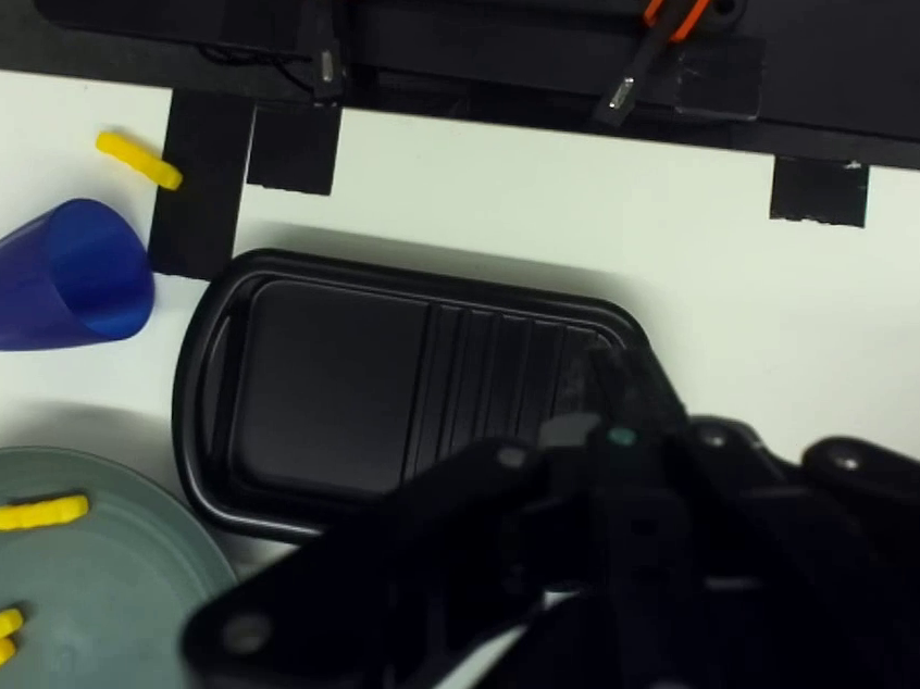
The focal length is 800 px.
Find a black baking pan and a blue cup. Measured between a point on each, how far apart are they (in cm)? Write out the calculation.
Black baking pan: at (330, 384), depth ≈ 44.2 cm
Blue cup: at (14, 287), depth ≈ 40.1 cm
Gap in the image plane ≈ 16.0 cm
Depth gap = 44.2 - 40.1 = 4.1 cm
Straight-line distance = √(gap in the image plane² + depth gap²) = √(16.0² + 4.1²) = 16.5 cm
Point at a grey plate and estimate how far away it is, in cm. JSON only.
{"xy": [108, 579], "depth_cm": 45.3}
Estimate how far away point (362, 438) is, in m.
0.441
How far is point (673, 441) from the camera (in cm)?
12.8
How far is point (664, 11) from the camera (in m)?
0.457
